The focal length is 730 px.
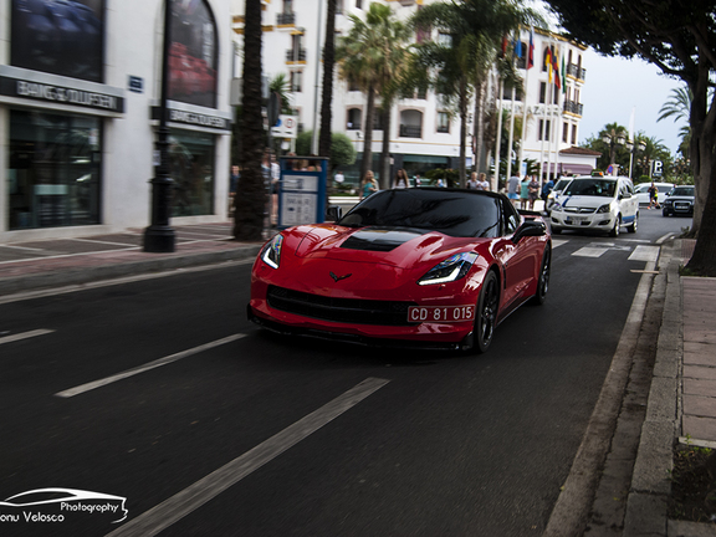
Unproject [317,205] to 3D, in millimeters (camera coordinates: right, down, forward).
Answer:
(-855, -1329, 15518)

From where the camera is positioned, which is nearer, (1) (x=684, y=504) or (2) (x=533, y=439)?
(1) (x=684, y=504)

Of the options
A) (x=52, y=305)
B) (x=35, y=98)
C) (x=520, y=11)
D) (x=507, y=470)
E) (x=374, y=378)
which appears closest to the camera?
(x=507, y=470)

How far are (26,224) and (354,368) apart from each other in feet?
33.1

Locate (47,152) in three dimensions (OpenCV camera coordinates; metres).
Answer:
(-5.88, -2.20, 13.86)

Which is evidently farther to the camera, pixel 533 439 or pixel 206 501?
pixel 533 439

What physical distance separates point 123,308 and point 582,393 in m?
4.75

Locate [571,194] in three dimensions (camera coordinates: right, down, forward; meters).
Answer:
(6.56, -2.28, 22.61)

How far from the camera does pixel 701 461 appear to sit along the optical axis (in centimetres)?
348

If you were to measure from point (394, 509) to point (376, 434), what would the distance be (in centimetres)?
96

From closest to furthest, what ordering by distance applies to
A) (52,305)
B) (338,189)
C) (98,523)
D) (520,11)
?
(98,523)
(52,305)
(520,11)
(338,189)

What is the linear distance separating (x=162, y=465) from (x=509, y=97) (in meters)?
69.6

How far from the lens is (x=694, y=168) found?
19185 millimetres

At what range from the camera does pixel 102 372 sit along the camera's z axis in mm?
5179

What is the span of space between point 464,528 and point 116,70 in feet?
48.5

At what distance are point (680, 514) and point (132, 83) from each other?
15420 millimetres

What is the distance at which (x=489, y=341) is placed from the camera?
20.7 ft

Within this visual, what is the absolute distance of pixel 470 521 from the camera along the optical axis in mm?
3140

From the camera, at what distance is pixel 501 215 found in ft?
23.9

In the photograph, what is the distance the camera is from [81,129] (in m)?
14.7

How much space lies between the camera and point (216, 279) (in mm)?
10252

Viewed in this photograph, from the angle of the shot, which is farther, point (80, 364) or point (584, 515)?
point (80, 364)

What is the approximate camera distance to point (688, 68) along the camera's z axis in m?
19.9
